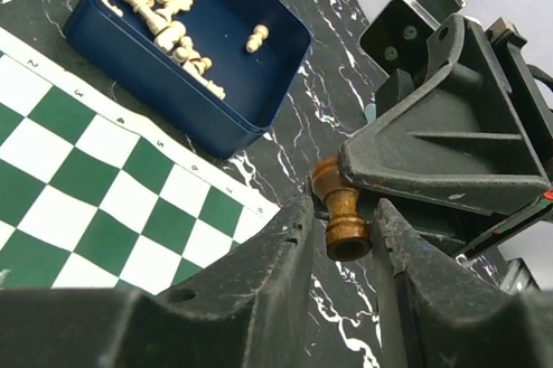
- the board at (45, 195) sideways distance from gripper: left by 20.5cm
